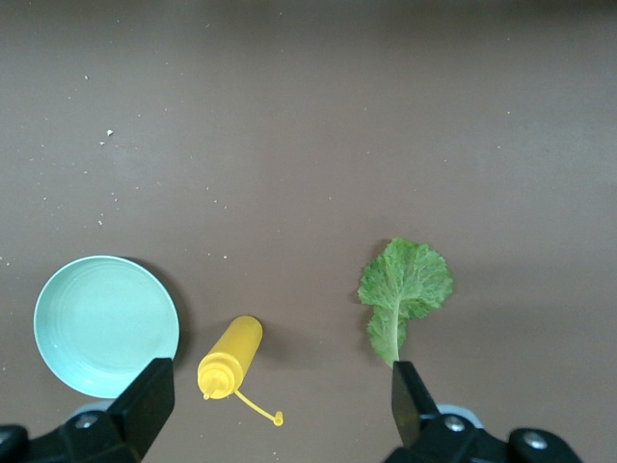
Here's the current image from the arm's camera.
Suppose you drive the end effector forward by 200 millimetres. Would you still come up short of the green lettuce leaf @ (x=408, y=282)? Yes
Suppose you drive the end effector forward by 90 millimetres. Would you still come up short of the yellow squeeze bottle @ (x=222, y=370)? Yes
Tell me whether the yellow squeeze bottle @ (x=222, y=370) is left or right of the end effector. Left
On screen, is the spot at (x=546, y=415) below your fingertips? Yes
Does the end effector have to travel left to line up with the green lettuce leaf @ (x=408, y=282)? No
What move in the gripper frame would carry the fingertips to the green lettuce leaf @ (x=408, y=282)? 142 millimetres right, 43 millimetres down, 325 millimetres forward
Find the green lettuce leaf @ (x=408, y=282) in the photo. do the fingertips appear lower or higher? Lower
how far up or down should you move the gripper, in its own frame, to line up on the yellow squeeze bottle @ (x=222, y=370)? 101 millimetres down
